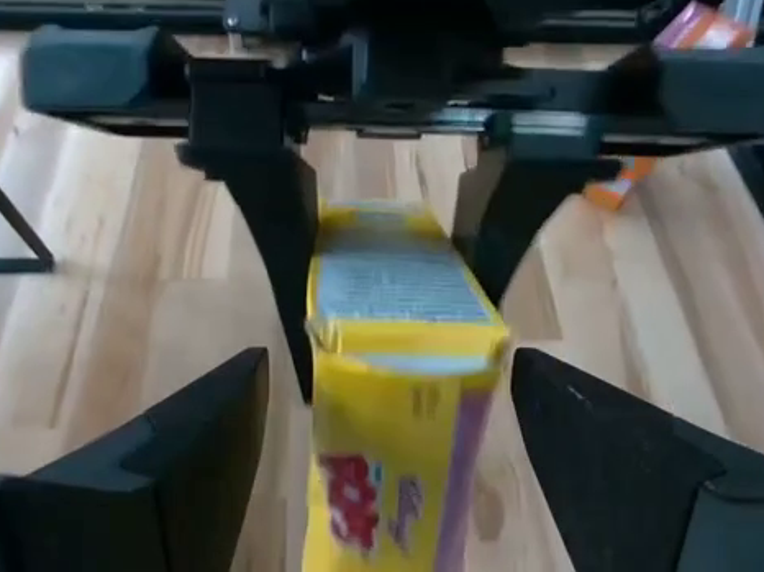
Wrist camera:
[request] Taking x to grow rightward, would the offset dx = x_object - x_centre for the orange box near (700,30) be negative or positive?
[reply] positive
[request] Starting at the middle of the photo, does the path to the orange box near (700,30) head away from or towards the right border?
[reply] towards
